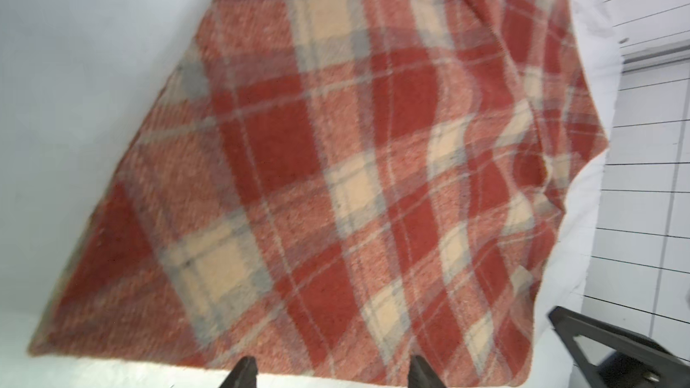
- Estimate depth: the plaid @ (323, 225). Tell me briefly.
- Approximately 6.6 inches.
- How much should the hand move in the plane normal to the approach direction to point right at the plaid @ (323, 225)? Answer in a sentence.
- I'd say 0.1 inches to the right and 0.1 inches up.
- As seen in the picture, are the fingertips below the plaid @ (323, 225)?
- Yes.
